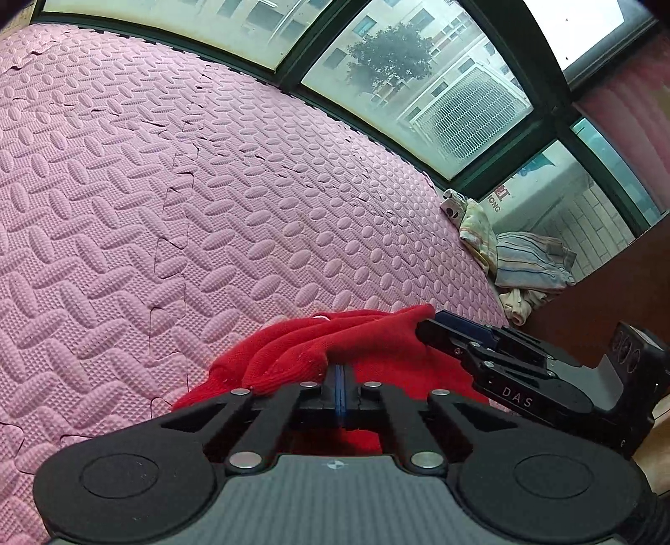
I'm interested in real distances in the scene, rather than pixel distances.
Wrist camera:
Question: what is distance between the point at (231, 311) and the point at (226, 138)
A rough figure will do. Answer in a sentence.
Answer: The actual distance between the point at (231, 311) and the point at (226, 138) is close to 218 mm.

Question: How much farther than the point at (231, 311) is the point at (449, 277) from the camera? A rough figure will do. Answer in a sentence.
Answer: The depth gap between the point at (231, 311) and the farther point at (449, 277) is 273 mm.

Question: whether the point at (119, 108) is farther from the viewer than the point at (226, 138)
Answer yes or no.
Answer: No

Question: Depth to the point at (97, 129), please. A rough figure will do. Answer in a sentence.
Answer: From where the picture was taken, the point at (97, 129) is about 191 mm away.

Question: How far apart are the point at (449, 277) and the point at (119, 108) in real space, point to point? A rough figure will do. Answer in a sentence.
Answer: The vector from the point at (449, 277) to the point at (119, 108) has a length of 504 mm.

